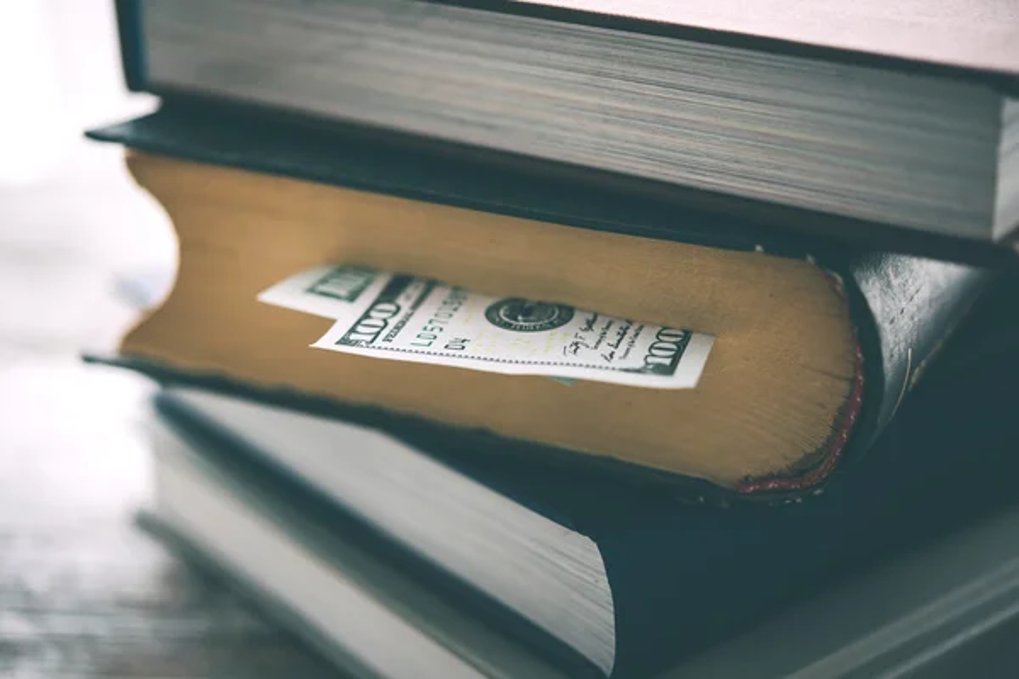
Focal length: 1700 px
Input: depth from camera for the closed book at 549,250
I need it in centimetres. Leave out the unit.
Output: 27.5
